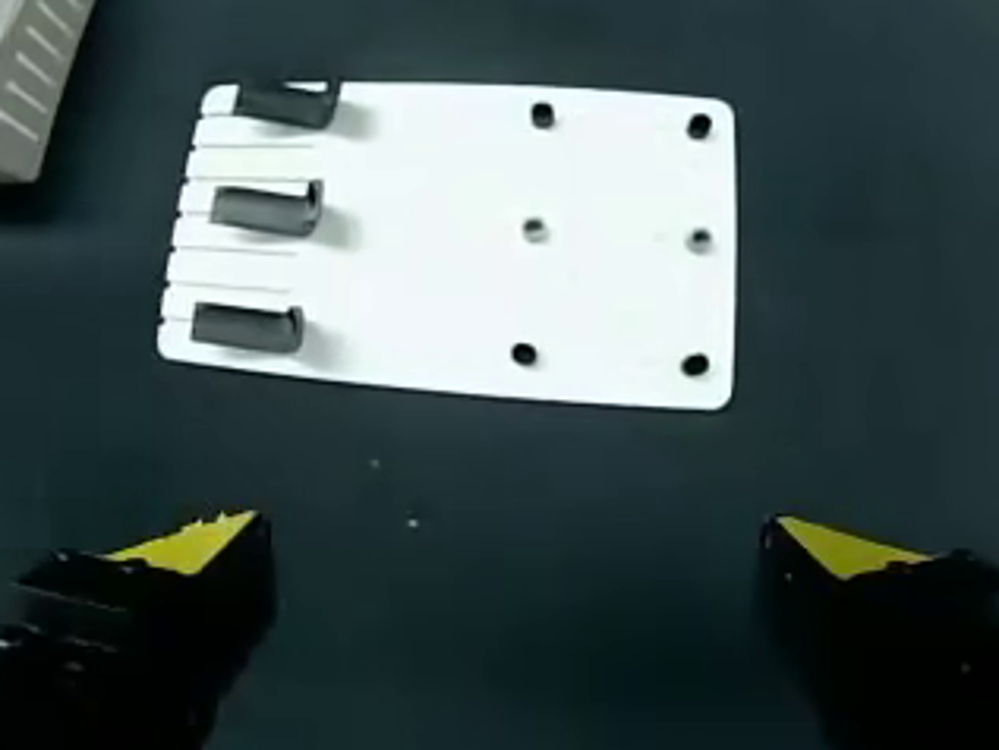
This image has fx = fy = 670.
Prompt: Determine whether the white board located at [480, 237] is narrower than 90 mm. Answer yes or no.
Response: No

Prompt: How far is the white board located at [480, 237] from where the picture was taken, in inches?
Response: 12.8 in, roughly.

